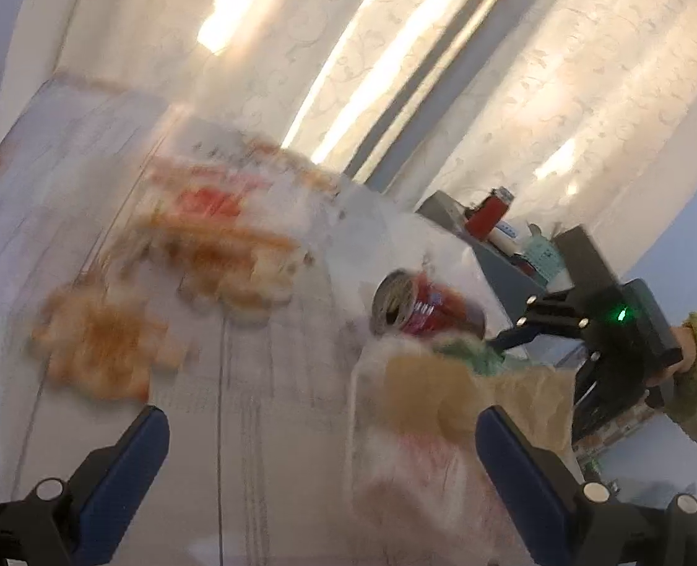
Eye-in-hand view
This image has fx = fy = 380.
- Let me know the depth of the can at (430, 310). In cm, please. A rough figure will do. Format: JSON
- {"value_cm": 28}
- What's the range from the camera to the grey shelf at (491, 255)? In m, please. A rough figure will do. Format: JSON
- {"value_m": 1.12}
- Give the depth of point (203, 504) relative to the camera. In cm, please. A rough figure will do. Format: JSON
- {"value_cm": 14}
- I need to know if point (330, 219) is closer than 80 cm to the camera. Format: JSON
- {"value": true}
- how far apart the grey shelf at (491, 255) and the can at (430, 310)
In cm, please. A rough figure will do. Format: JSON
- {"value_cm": 93}
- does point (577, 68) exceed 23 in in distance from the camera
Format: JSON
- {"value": true}
